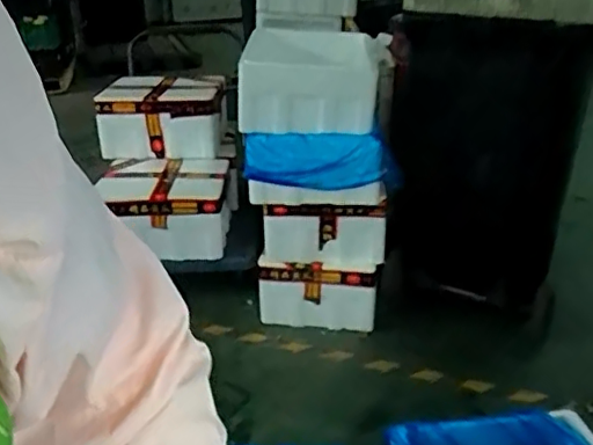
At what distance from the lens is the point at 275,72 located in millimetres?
1643

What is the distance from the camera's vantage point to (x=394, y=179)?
1.74 meters

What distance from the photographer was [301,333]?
6.522 ft

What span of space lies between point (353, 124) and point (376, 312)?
0.67 meters

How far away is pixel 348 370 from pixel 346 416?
0.444 ft

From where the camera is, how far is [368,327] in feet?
6.48

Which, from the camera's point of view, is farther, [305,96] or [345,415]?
[345,415]

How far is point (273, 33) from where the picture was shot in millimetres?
1769

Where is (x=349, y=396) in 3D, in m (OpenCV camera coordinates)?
(0.149, 0.494, 1.861)

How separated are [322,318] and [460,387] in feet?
1.45

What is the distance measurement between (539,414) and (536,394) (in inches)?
15.38

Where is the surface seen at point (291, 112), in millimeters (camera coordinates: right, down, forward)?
(-13, -270, 1624)

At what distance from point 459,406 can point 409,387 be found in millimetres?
148

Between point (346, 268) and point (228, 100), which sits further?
point (228, 100)

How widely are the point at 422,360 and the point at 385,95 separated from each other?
0.81 m

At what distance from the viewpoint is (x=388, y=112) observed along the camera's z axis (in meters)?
2.04

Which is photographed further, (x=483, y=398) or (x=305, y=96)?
(x=483, y=398)

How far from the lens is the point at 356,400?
1.86 m

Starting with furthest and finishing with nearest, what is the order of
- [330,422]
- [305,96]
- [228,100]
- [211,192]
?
[228,100]
[211,192]
[330,422]
[305,96]

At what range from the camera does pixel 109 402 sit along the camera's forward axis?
355mm

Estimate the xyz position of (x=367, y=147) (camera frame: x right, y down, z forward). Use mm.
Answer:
(178, -187, 1647)

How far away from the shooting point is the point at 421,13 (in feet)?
5.28

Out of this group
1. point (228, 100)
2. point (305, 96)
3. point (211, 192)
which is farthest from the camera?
point (228, 100)
